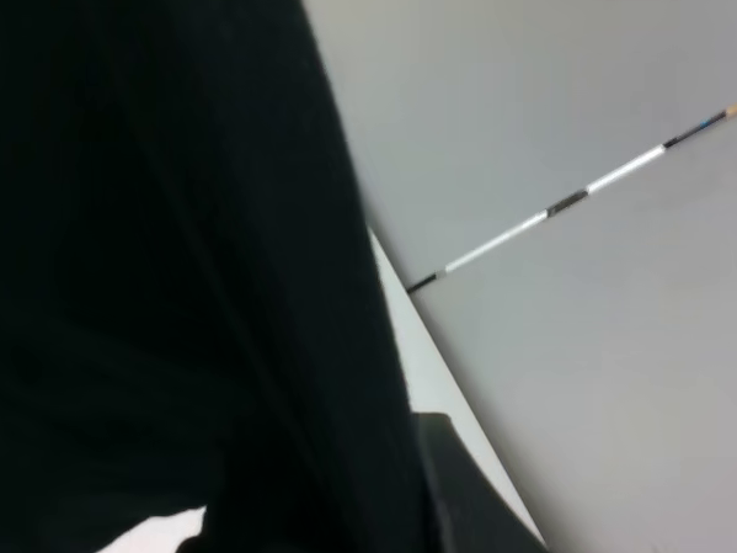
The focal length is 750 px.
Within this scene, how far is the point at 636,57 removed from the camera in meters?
0.577

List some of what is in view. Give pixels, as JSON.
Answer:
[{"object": "cloth", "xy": [133, 256]}]

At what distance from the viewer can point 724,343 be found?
60.9 centimetres

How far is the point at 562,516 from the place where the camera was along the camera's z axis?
2.544 ft

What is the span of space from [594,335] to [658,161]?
0.171m

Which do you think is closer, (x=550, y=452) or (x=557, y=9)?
(x=557, y=9)

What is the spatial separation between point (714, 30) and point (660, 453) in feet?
1.197

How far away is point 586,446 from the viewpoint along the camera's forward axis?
73.1 cm

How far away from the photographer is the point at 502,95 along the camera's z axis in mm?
658

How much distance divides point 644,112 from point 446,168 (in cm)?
19.7

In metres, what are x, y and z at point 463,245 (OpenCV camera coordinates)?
(0.094, -0.031, 0.744)

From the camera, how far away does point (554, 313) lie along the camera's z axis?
70.5 cm

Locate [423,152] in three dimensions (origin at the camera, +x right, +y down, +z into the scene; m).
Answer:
(0.054, -0.122, 0.736)

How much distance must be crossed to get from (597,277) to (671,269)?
65 mm

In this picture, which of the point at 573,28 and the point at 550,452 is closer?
the point at 573,28

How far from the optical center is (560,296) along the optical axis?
27.33 inches

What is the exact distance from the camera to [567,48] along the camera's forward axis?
0.608 metres
